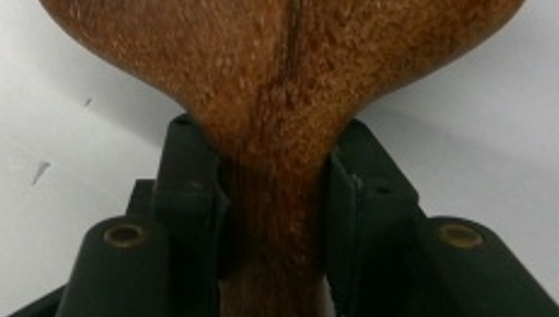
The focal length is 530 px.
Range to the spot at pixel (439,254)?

Approx. 6.5 centimeters.

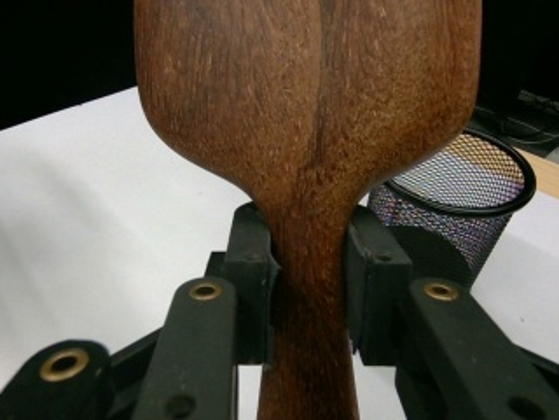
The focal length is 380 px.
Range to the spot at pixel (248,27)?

Approx. 7.4 centimeters.

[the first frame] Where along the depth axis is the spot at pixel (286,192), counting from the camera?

Approx. 7.6 centimeters.

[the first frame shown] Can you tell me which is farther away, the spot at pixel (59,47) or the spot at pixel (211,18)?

The spot at pixel (59,47).

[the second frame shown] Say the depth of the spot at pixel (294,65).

Approx. 7.6 centimeters.

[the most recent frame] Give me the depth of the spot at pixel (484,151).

Approx. 23.9 centimeters.

